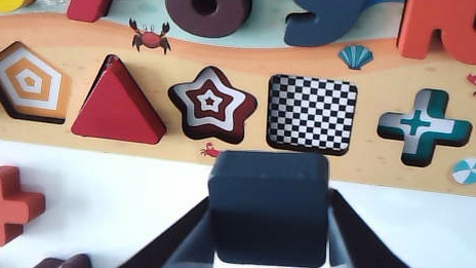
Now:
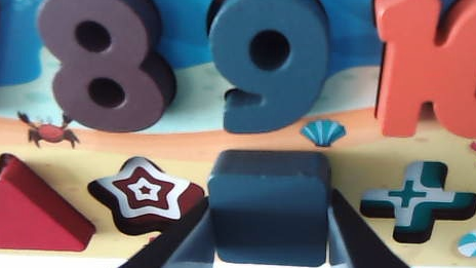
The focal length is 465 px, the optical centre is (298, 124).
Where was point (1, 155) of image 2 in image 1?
[107, 56]
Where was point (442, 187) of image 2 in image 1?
[444, 116]
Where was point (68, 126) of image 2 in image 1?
[165, 35]
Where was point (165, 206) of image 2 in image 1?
[223, 118]
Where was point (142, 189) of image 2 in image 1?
[207, 100]
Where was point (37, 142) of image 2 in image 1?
[138, 46]
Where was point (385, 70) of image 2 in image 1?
[408, 2]
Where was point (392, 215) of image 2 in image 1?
[402, 139]
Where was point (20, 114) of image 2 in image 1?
[131, 21]
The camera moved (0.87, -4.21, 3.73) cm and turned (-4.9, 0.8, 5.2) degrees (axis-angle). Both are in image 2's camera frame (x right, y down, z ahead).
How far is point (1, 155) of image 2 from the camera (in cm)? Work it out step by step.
Match in image 1: (107, 56)
Lens distortion: small
Corrected for the turn = (107, 56) rotated by (4.9, -0.8, -5.2) degrees = (89, 33)
Shift in y = 33 - 155 = -122 px
Pixels from centre = 33 - 124 = -91 px
Depth = (focal length * move down - pixels from centre * move ahead) / shift = (465 * (-4.21) - (-91) * 3.73) / (-122) = (-1957.65 - (-339.43)) / (-122) = -1618.22 / (-122) = 13.3 cm
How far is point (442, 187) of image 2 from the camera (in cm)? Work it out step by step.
Match in image 1: (444, 116)
Lens distortion: small
Corrected for the turn = (444, 116) rotated by (4.9, -0.8, -5.2) degrees = (435, 63)
Shift in y = 63 - 187 = -124 px
Pixels from centre = 63 - 124 = -61 px
Depth = (focal length * move down - pixels from centre * move ahead) / shift = (465 * (-4.21) - (-61) * 3.73) / (-124) = (-1957.65 - (-227.53)) / (-124) = -1730.12 / (-124) = 14.0 cm
